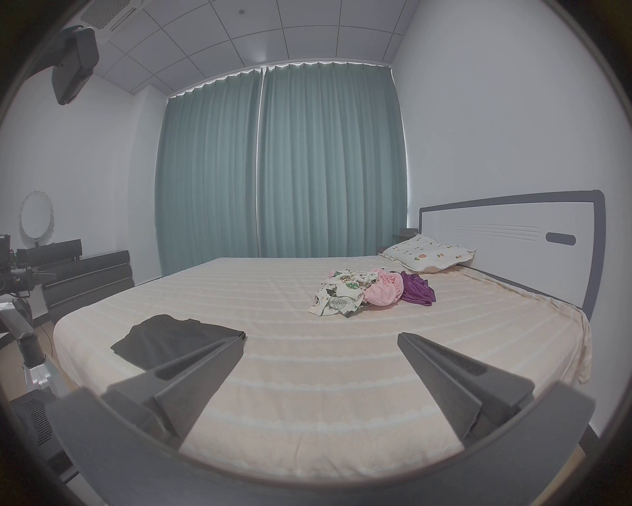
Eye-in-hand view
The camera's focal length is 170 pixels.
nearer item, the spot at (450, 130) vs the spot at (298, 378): The spot at (298, 378).
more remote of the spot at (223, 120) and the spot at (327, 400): The spot at (223, 120).
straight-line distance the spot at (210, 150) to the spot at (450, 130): 2498 millimeters.
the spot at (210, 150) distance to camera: 1725 millimeters.
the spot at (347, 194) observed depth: 1788 millimeters.
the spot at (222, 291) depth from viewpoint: 711 millimeters.
